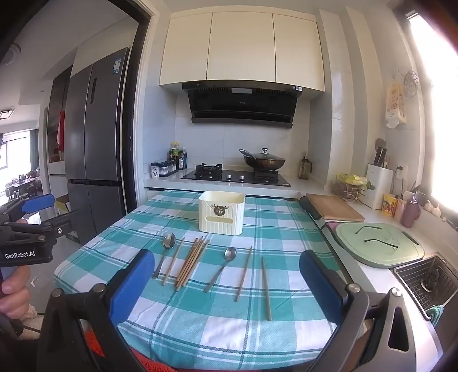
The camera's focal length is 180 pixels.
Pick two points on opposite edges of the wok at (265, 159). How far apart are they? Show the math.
True span ~ 30.5 cm
Opposite edges: (244, 159), (285, 159)
Span in pixels = 285 - 244 = 41 px
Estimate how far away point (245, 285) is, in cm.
39.1
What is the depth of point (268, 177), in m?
1.242
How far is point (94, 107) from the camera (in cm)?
94.6
